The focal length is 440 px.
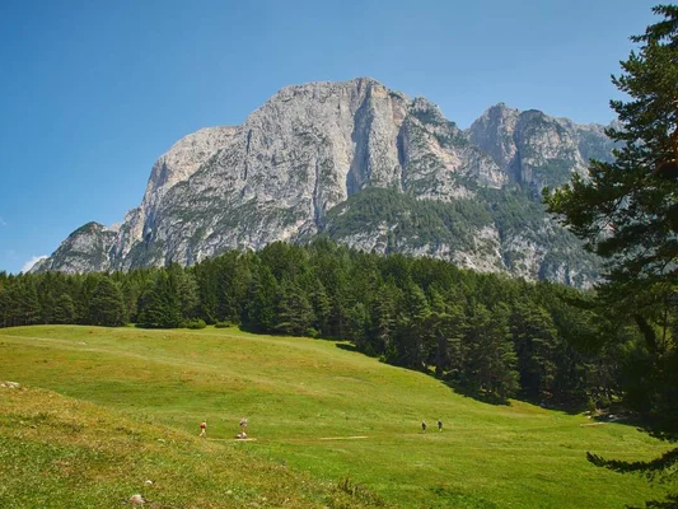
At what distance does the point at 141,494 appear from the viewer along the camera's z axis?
14724mm

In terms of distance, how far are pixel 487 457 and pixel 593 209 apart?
967 inches

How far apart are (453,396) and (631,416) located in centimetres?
2670

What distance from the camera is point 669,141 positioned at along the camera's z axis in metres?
15.6

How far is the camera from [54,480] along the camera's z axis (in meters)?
14.8

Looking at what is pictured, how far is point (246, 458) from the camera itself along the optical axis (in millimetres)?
23164

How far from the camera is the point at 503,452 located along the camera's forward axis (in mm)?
36776

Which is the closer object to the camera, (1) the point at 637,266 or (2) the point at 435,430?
(1) the point at 637,266

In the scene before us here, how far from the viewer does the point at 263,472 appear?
20776 millimetres

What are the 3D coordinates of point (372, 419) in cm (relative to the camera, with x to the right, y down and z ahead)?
(368, 1842, 4954)

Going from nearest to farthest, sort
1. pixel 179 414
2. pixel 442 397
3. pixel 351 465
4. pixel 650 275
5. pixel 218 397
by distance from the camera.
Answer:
pixel 650 275 < pixel 351 465 < pixel 179 414 < pixel 218 397 < pixel 442 397

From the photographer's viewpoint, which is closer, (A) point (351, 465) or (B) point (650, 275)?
(B) point (650, 275)

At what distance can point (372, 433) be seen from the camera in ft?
139

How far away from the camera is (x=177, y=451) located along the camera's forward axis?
21.2 m

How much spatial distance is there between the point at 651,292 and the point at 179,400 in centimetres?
4537

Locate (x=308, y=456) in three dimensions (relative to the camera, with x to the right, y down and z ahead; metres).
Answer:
(-1.94, 12.76, 28.03)

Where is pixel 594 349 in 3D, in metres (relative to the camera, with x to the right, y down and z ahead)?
(9.83, 3.64, 17.05)

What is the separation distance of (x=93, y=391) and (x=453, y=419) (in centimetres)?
4265

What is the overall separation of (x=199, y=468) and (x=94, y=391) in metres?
35.9

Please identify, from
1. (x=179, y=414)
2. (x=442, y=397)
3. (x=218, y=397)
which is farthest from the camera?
(x=442, y=397)

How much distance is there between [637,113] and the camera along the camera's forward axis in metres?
16.2

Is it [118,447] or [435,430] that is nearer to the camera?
[118,447]

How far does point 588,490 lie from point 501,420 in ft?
115
